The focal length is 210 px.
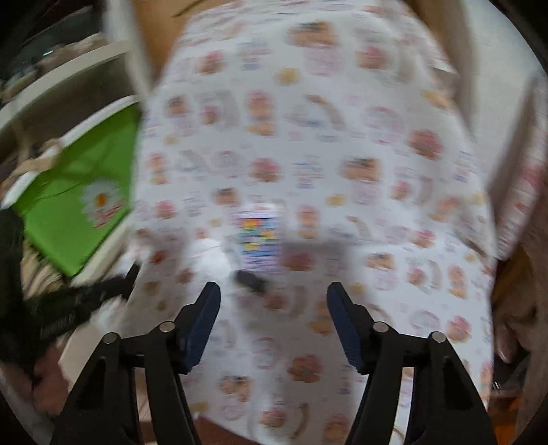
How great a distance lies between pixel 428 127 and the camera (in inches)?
4.97

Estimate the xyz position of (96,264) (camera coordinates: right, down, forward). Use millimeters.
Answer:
(-401, 77, 346)

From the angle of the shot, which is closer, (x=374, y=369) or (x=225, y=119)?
(x=374, y=369)

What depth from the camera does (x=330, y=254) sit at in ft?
0.826

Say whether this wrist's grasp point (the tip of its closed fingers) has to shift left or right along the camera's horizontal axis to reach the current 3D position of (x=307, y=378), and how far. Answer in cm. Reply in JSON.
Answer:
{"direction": "right", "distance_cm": 3.0}

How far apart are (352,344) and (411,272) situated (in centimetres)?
18.2

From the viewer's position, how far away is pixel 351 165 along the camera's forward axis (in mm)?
182

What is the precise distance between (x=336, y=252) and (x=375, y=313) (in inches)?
3.60

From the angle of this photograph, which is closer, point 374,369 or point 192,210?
point 374,369

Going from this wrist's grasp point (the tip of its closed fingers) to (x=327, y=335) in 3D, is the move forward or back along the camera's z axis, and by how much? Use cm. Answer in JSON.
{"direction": "forward", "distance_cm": 5.5}

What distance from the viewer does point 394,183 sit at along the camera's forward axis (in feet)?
0.595

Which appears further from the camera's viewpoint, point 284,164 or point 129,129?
point 129,129

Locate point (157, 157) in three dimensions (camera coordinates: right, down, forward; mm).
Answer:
(-156, -98, 238)

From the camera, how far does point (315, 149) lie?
183 mm

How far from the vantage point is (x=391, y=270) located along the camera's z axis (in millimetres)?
214

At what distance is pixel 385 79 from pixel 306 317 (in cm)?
23.6

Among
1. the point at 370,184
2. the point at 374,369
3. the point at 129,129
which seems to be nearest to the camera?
the point at 374,369

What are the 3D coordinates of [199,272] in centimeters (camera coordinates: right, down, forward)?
(-10.7, 6.0, 28.6)

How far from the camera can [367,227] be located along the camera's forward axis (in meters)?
0.222

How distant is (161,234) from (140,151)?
0.446 ft

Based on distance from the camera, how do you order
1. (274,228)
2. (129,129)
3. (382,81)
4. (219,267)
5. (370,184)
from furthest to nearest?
(129,129) > (219,267) > (274,228) > (370,184) > (382,81)

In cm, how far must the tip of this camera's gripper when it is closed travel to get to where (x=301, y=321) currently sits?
9.8

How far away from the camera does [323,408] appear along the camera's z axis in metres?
0.132

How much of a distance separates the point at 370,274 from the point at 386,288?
1.05 inches

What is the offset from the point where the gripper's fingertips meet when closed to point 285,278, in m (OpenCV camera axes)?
(0.012, 0.020, 0.117)

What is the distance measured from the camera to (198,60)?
0.154m

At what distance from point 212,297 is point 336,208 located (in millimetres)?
164
